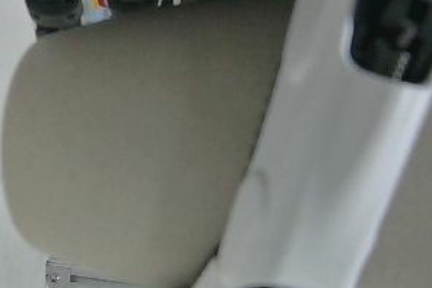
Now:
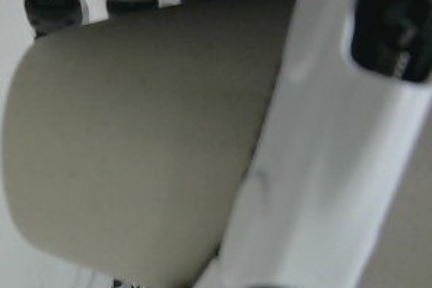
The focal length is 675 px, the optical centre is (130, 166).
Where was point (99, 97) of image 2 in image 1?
moved
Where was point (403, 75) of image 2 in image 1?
on the gripper
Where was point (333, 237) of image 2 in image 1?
moved
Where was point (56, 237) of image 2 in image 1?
moved
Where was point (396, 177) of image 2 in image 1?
on the gripper
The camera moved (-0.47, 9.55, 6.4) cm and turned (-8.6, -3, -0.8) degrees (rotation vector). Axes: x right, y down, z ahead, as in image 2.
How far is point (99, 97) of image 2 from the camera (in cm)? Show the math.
Match in image 1: it moved, so can't triangulate
Estimated depth ≈ 11.6 cm
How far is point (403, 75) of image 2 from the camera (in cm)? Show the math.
Match in image 1: it moves with the camera, so can't triangulate
Estimated depth ≈ 7.3 cm
